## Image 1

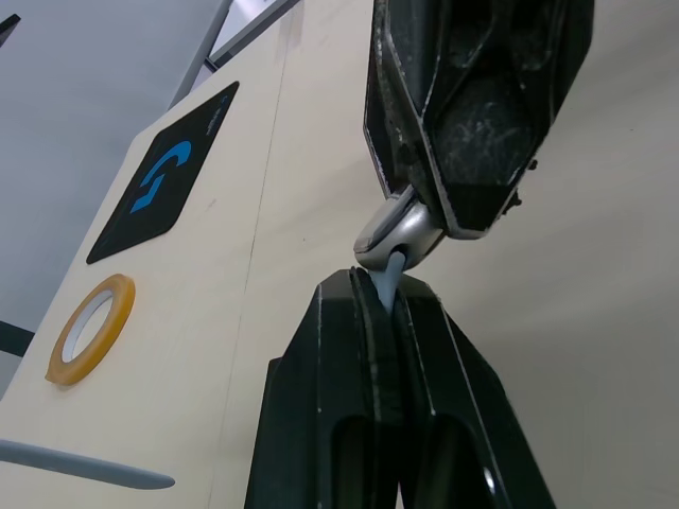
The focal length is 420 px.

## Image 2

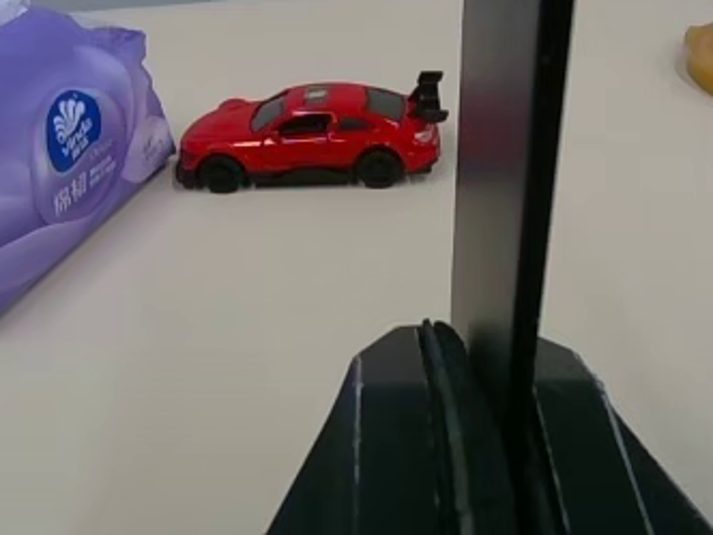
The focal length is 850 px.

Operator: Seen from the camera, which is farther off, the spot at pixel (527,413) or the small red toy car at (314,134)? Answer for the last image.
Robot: The small red toy car at (314,134)
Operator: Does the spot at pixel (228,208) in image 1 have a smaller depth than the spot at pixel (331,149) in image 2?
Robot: No
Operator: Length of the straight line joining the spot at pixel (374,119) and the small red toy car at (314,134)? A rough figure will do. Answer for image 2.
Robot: 2 cm
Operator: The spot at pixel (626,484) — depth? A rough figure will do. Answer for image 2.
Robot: 6 cm
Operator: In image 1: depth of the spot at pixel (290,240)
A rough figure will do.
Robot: 33 cm
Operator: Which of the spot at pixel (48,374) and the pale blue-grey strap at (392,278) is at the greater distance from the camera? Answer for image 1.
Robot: The spot at pixel (48,374)
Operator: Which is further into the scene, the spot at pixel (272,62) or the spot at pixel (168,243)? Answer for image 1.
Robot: The spot at pixel (272,62)
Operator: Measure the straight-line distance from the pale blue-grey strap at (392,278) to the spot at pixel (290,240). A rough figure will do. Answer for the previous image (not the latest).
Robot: 25 cm
